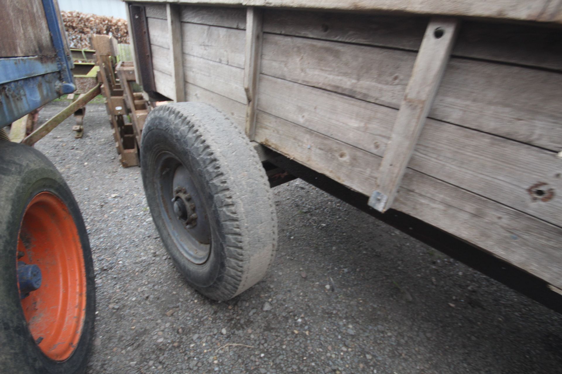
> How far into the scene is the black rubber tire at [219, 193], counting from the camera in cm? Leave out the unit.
105.4
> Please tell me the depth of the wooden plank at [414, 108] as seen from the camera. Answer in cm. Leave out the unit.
79.8
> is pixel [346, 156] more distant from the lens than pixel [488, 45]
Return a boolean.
True
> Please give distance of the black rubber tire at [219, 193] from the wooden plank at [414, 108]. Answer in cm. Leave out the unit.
60.8
